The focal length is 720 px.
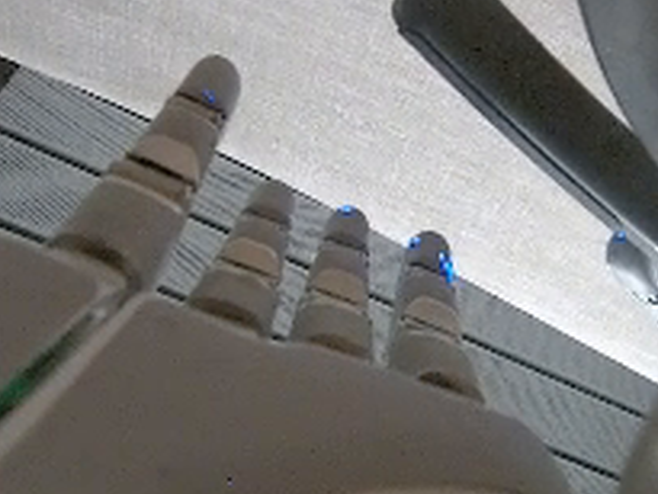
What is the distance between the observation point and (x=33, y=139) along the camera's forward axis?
149.9cm

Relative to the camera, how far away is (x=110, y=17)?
0.69 metres

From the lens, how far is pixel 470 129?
0.68 meters

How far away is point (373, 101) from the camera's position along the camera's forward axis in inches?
26.88

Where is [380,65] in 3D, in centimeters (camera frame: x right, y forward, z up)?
(5.0, 65.6, 15.8)

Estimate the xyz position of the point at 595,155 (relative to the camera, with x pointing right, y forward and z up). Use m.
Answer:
(0.072, 0.185, 0.023)

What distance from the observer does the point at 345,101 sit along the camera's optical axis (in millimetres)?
691

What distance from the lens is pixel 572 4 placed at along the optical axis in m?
0.57

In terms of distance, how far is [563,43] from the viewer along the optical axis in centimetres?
59.7

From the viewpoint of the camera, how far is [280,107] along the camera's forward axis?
0.71 m

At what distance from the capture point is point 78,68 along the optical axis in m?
0.73

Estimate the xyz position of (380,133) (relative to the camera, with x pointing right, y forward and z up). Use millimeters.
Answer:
(53, 703, 106)
